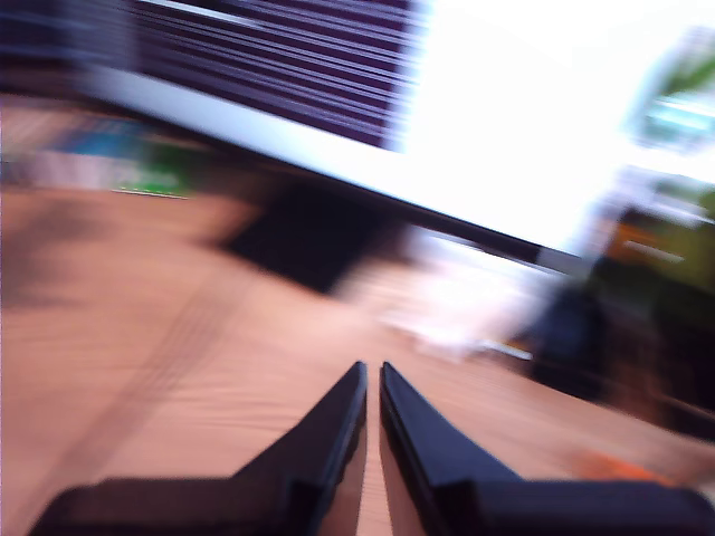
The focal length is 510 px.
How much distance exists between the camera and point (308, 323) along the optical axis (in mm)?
516

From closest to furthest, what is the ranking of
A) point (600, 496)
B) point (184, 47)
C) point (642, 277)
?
point (600, 496) → point (642, 277) → point (184, 47)

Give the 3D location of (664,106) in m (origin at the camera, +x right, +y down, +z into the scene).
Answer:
(0.207, -0.112, 0.353)

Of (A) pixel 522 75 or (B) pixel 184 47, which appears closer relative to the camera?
(A) pixel 522 75

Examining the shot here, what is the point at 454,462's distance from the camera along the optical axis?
0.08 metres

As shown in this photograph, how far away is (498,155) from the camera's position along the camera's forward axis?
400 millimetres

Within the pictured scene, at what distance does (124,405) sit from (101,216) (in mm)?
291

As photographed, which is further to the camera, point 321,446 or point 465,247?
point 465,247

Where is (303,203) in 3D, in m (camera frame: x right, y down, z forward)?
(-0.079, -0.083, 0.654)

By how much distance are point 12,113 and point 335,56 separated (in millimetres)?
567

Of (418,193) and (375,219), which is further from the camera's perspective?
(375,219)

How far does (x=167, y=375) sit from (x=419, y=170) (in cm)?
29.4

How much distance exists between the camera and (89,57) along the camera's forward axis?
0.57 metres

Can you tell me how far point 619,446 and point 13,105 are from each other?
2.885ft

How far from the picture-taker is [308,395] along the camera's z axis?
0.46 meters

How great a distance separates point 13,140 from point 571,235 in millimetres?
683

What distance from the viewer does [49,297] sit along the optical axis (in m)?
0.53

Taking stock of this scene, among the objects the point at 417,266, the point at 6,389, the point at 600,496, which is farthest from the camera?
the point at 417,266

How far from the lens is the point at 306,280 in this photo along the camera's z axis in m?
0.55

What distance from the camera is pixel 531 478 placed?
402 millimetres

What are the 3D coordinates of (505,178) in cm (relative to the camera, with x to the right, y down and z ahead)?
(11.3, -7.2, 40.5)

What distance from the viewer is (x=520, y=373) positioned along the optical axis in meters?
0.48

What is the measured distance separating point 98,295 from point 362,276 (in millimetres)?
279
